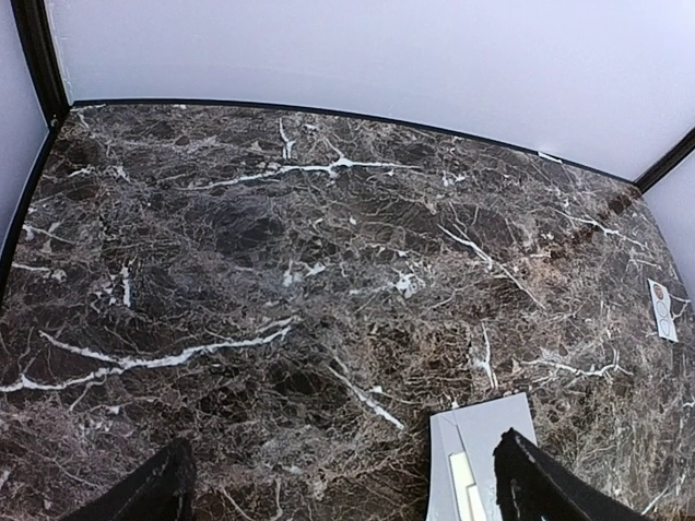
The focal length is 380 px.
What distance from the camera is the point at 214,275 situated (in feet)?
1.05

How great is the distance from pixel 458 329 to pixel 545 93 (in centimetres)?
41.2

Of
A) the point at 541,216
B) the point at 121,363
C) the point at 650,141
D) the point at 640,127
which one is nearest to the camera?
the point at 121,363

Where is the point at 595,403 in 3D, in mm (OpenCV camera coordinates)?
(306, 175, 370)

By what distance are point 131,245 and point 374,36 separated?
36.1 centimetres

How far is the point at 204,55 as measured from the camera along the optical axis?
38.5 cm

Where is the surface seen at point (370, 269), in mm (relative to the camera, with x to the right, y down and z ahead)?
(23, 9, 370)

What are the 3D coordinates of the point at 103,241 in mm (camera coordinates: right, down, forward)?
(-229, -18, 301)

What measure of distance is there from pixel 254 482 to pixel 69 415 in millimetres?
158

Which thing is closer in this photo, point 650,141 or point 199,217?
point 199,217

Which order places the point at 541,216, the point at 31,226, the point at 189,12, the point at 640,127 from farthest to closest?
1. the point at 640,127
2. the point at 541,216
3. the point at 189,12
4. the point at 31,226

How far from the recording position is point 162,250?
1.036 feet

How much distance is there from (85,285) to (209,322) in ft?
0.40

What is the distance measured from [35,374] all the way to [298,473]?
236 millimetres

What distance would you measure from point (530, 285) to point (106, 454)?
474 mm

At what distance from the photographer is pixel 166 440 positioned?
0.24 meters

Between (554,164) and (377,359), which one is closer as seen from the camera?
(377,359)

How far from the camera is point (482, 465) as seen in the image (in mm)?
298

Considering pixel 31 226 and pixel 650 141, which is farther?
pixel 650 141

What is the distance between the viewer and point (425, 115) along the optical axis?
1.711ft

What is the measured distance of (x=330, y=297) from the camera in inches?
13.49

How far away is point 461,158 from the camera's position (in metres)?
0.50

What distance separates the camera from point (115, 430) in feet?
0.76
